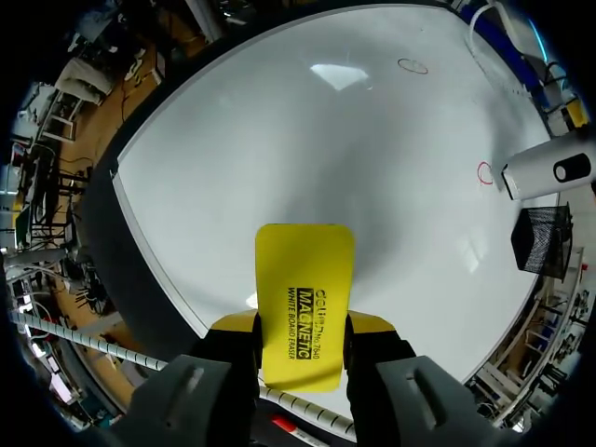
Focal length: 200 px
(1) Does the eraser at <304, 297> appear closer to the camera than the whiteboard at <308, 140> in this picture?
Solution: yes
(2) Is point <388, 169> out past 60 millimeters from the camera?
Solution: yes
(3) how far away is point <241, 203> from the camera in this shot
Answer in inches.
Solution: 6.2 inches
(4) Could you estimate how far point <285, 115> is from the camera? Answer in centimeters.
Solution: 15.6 centimeters
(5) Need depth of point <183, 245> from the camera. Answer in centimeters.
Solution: 16.0 centimeters
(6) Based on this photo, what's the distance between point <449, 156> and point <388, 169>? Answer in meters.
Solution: 0.081 meters
